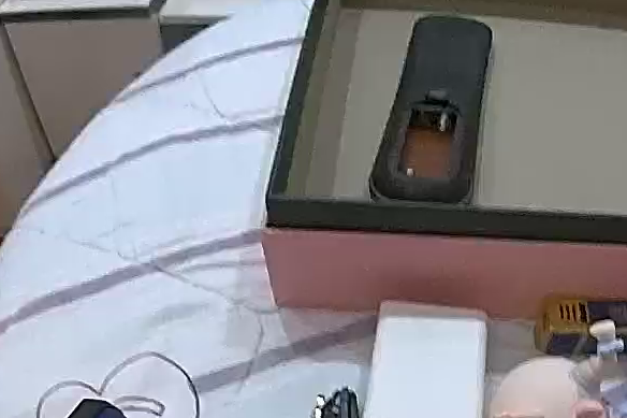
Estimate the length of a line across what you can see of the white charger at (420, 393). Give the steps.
Physical size ≈ 3.9 cm
Endpoints: (367, 388), (484, 400)
Size in the image = √((484 − 367)² + (400 − 388)²) = 118 px
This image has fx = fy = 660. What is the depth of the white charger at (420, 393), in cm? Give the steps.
Depth = focal length × physical size / size in the image = 660 × 3.9 / 118 = 21.8 cm
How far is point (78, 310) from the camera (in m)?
0.247
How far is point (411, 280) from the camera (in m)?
0.243
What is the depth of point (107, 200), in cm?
28.7
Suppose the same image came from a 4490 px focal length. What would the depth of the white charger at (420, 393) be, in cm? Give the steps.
Depth = focal length × physical size / size in the image = 4490 × 3.9 / 118 = 148.4 cm
